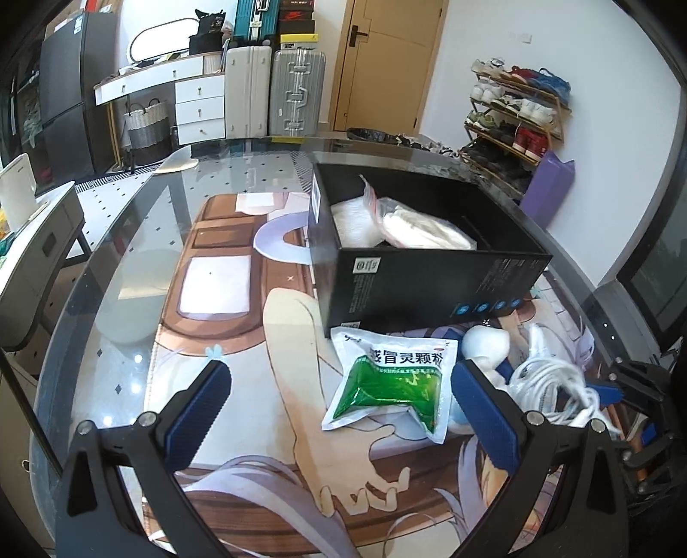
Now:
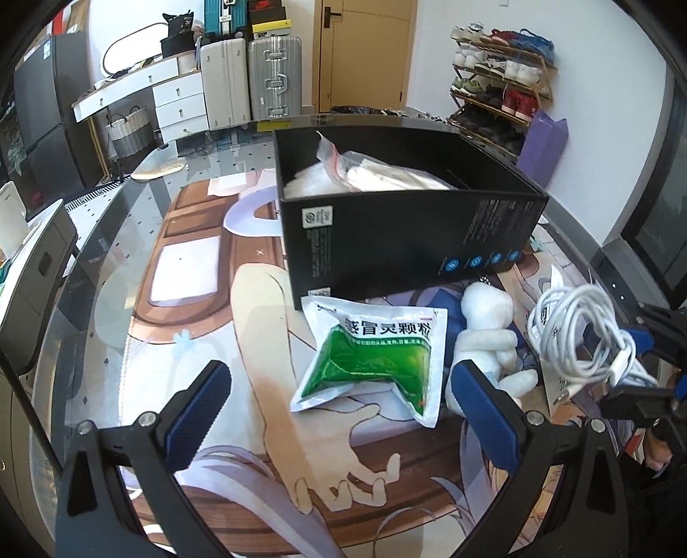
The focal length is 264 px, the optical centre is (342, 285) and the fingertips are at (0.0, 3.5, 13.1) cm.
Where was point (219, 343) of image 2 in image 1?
[251, 361]
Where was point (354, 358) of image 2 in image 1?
[379, 385]
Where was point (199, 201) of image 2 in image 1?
[227, 216]
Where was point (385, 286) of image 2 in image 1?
[405, 322]
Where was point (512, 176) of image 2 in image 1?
[524, 234]
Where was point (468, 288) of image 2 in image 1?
[472, 330]
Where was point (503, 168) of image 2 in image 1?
[517, 227]
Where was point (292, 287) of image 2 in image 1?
[323, 316]
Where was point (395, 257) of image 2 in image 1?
[418, 301]
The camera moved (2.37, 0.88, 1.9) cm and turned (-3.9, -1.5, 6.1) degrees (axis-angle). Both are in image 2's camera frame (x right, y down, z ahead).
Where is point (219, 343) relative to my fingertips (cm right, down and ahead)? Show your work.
In image 1: (251, 361)
Lens distortion: too large to triangulate
Depth ≈ 13.7 cm
Right of the camera ≈ -7.0 cm
Down from the camera ≈ 3.3 cm
Offset = (right, down, depth) − fingertips = (-7.0, 3.3, 13.7) − (0.0, 3.5, 13.1) = (-7.0, -0.2, 0.6) cm
Would the fingertips close on that exact spot? no
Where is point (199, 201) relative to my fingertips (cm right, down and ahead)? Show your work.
In image 1: (227, 216)
Lens distortion: too large to triangulate
Depth ≈ 23.3 cm
Right of the camera ≈ -14.7 cm
Down from the camera ≈ -8.6 cm
Offset = (right, down, depth) − fingertips = (-14.7, -8.6, 23.3) − (0.0, 3.5, 13.1) = (-14.7, -12.1, 10.2) cm
Would the fingertips close on that exact spot? no
